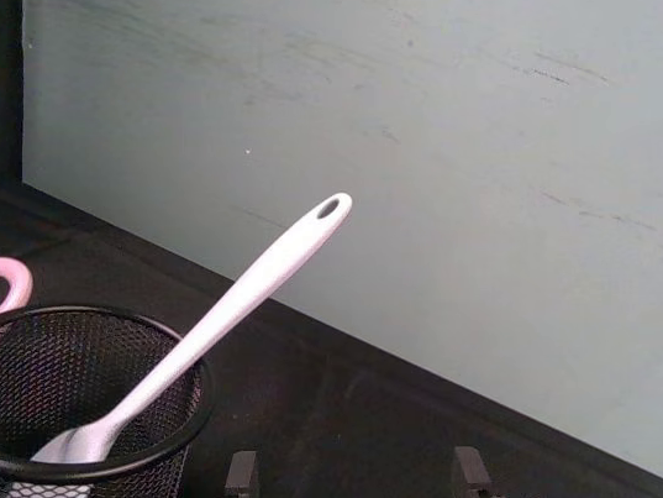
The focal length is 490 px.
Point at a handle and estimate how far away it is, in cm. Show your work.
Pixel: (306, 235)
Edges: (109, 425), (348, 196)
Size in the image = √((348 - 109)² + (425 - 196)²) = 331 px
Real size ≈ 13.2 cm
Distance from the camera = focal length · real size / size in the image = 490 · 13.2 / 331 = 19.5 cm
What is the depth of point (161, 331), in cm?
20.5
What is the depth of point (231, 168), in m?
0.752
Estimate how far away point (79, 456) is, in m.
0.189
